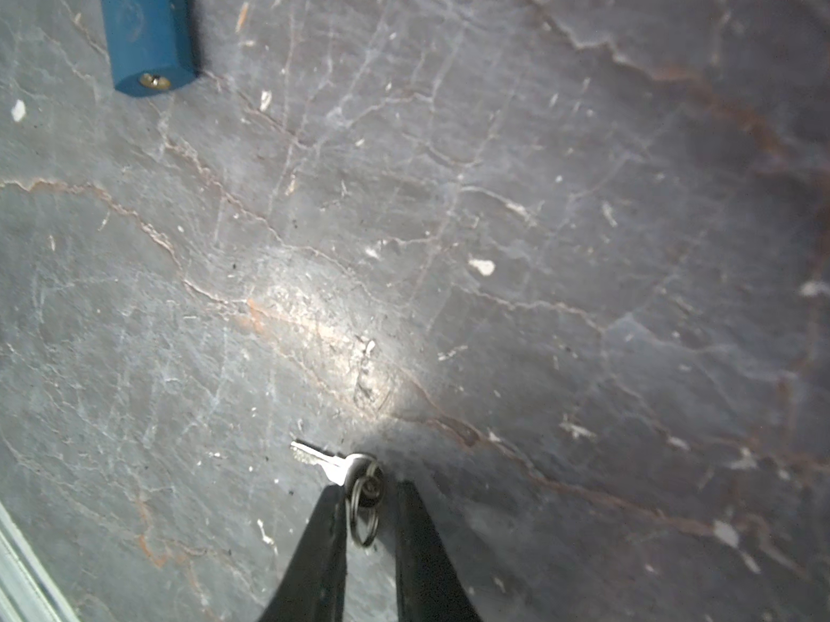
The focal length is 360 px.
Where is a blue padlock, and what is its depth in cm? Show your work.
Pixel: (146, 25)
Edges: (108, 50), (190, 40)
Span in pixels = sqrt((190 - 108)**2 + (50 - 40)**2) = 83 px
Actual span ~ 2.4 cm
Depth = focal length * actual span / span in pixels = 360 * 2.4 / 83 = 10.4 cm
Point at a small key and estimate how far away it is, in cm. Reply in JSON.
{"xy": [338, 467], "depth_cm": 10.4}
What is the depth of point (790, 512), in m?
0.070
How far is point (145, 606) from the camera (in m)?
0.141
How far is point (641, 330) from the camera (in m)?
0.075
